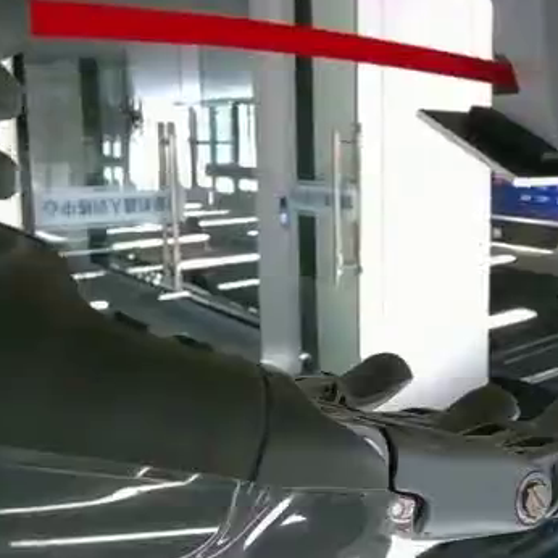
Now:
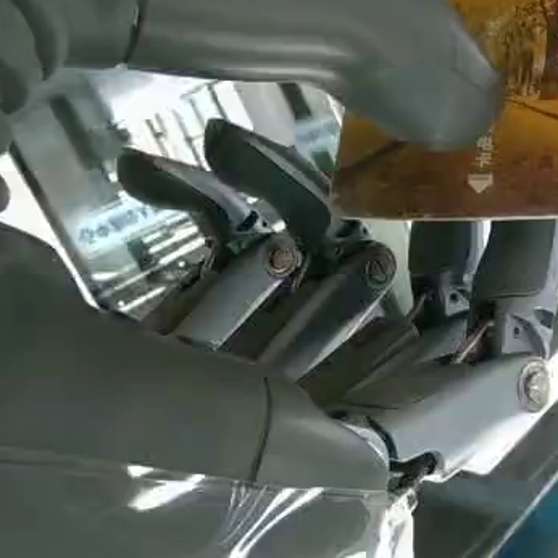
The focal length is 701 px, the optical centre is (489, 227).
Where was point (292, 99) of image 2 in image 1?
[302, 152]
